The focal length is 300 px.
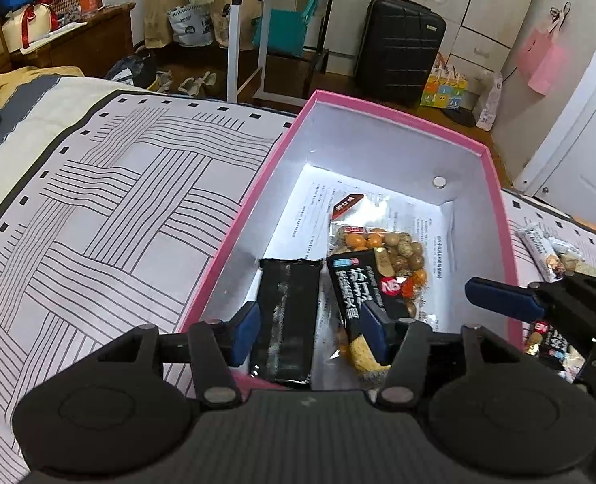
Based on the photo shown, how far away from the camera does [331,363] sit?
230mm

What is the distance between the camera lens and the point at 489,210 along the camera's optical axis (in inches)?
9.83

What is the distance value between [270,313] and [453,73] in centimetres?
166.7

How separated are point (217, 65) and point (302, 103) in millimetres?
527

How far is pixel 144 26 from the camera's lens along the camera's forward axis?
3.804 feet

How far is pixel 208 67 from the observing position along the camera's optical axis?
1294mm

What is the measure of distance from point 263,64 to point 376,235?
1069 mm

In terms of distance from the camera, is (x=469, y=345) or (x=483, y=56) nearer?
(x=469, y=345)

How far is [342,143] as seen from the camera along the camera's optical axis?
343 millimetres

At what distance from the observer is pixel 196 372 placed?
0.070m

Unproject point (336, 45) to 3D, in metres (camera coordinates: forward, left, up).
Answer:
(1.340, -0.198, 1.029)

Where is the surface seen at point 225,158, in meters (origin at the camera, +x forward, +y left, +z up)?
(0.368, 0.093, 0.106)

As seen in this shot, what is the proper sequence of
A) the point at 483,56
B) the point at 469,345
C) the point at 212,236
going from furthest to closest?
the point at 483,56, the point at 212,236, the point at 469,345

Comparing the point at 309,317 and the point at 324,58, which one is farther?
the point at 324,58

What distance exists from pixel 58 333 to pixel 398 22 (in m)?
1.484

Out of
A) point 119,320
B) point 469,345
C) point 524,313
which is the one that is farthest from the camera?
point 119,320

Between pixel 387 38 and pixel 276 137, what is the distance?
112.0cm

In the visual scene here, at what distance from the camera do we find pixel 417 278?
0.264 meters

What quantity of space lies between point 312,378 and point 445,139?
0.909 ft

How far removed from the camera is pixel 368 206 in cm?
32.7

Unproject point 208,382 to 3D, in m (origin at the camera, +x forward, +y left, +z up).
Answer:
(0.065, 0.022, -0.034)

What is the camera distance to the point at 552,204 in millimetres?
1114

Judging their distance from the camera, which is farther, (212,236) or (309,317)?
(212,236)
